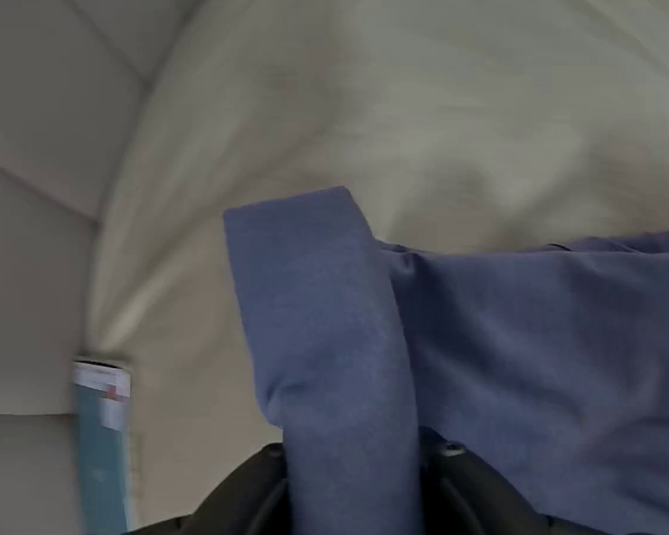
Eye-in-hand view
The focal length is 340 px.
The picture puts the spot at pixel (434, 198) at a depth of 17.0 cm.
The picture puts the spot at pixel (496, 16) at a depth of 20.0 cm.
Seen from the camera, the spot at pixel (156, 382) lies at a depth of 18.9 cm.
